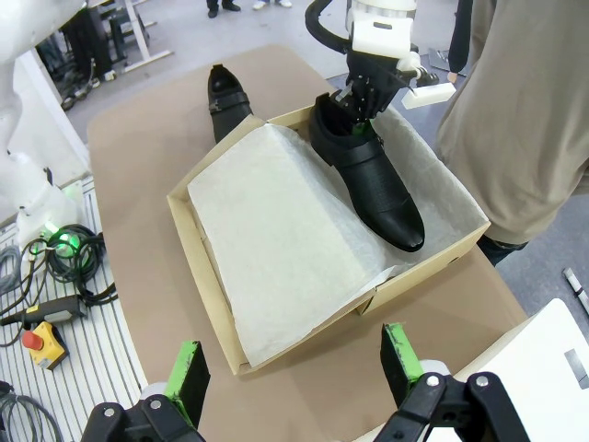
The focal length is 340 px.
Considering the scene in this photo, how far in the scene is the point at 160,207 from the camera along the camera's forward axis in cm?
63.3

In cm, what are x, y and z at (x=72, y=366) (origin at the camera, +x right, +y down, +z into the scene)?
(-43.4, 26.8, 53.6)

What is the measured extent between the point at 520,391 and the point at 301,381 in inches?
11.30

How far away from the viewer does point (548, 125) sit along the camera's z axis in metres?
0.342

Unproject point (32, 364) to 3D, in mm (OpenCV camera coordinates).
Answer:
(-562, 290, 540)

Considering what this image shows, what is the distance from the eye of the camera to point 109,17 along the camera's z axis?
2180 mm

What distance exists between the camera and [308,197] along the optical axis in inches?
16.72

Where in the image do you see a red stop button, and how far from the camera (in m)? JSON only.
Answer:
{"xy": [28, 340], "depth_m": 0.490}

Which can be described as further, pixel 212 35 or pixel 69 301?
pixel 212 35

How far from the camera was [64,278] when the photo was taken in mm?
617

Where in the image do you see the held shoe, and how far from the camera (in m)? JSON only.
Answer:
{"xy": [366, 174], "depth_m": 0.435}

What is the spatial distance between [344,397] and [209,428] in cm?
20.1

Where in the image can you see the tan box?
(213, 308)

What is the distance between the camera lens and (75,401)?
49.7 cm

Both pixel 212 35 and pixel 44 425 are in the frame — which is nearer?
pixel 44 425

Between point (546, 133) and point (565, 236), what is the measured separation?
1344 millimetres

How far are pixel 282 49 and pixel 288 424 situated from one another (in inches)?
34.27

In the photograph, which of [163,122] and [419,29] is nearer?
[163,122]

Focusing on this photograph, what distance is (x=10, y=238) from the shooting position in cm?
71.4

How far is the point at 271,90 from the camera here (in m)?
0.742
